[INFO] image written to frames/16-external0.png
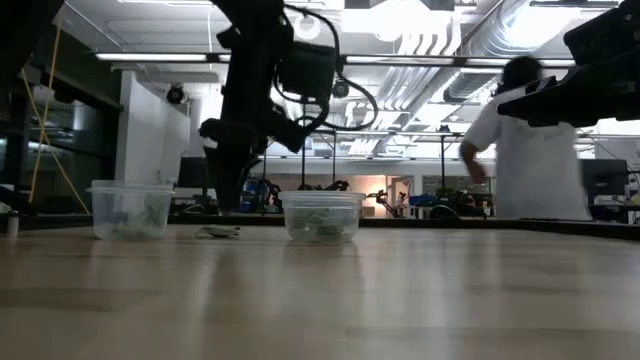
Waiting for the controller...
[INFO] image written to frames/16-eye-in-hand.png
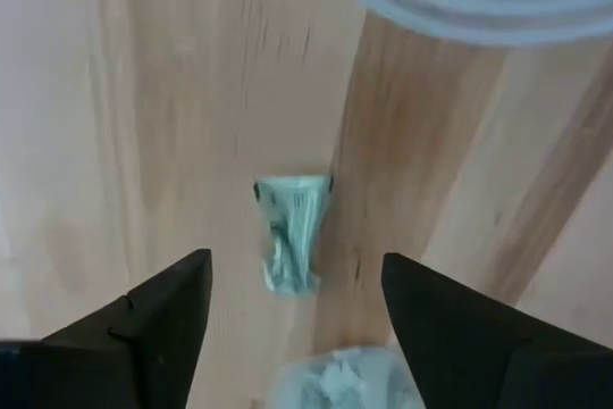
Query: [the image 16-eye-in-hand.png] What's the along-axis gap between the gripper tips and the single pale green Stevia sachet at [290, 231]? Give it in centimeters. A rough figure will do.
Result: Approximately 4 centimeters.
